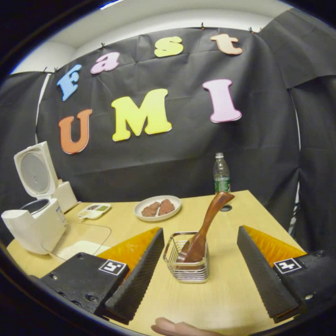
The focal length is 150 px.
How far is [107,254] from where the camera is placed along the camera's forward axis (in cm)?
9.1

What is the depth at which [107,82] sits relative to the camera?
0.802 meters

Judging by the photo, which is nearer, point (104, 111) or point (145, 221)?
point (145, 221)

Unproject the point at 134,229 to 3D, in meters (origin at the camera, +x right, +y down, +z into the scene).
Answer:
(-0.130, 0.248, 0.489)

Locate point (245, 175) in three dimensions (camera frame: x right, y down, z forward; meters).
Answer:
(0.423, 0.047, 0.735)

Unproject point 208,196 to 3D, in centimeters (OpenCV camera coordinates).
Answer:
(19.1, 15.6, 68.0)

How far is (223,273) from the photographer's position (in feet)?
0.721

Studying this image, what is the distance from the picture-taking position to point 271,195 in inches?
28.42

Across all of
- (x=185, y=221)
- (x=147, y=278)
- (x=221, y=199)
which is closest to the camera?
(x=147, y=278)

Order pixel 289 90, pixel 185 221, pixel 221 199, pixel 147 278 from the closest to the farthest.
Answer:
pixel 147 278 < pixel 221 199 < pixel 185 221 < pixel 289 90

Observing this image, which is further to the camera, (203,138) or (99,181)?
(99,181)

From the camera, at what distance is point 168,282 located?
23.4 centimetres

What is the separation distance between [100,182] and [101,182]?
1.7cm

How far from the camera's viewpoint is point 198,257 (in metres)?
0.223

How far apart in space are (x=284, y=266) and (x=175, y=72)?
1016 mm

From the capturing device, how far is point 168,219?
53.0 cm

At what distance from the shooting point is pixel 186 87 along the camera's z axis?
0.748 metres

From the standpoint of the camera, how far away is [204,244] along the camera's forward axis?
240 mm

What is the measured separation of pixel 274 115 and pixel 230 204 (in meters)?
0.645

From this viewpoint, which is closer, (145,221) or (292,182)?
(145,221)

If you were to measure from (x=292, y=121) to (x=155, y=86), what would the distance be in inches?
34.26

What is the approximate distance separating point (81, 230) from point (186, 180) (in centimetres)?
60.3

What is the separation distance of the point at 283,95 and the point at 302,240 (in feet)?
3.656
